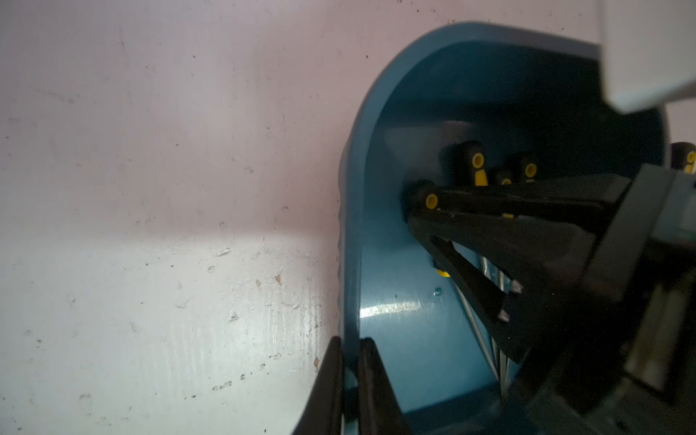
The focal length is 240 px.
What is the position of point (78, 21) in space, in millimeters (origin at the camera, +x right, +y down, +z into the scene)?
(-126, -84, 113)

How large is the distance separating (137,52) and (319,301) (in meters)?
0.16

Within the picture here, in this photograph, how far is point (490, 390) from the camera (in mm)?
188

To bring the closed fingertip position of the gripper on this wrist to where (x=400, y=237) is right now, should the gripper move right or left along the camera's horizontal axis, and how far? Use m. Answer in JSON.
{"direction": "right", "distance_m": 0.033}

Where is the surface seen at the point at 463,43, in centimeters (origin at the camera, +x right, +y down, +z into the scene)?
(4.1, -5.7, 8.7)

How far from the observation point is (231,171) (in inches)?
5.31

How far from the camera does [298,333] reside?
157mm

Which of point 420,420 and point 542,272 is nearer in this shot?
point 542,272

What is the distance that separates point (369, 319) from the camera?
0.16 metres

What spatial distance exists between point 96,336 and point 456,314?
220 millimetres

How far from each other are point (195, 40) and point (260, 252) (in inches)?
4.30

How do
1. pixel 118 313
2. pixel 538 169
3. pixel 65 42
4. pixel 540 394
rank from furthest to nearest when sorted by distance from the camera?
pixel 538 169
pixel 118 313
pixel 65 42
pixel 540 394

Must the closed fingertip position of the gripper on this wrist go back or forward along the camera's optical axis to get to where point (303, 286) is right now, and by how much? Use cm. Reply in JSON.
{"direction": "forward", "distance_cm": 5.8}

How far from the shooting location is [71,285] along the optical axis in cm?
12.7

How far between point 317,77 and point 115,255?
141 mm

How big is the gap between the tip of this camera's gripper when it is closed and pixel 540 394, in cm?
6.5

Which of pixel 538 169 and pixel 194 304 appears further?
pixel 538 169

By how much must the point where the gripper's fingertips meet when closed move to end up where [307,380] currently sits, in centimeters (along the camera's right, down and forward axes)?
(-2.7, 5.4, 6.8)

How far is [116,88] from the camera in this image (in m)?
0.12

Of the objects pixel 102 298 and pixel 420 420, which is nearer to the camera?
pixel 102 298

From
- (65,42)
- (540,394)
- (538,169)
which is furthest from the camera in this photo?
(538,169)

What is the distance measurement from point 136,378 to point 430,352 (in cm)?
18.5

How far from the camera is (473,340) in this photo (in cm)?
18.0

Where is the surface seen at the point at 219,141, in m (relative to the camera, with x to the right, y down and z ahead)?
(-0.070, -0.037, 0.132)

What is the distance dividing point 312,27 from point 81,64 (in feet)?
0.37

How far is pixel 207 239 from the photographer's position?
0.451 feet

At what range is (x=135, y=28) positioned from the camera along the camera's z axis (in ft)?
0.39
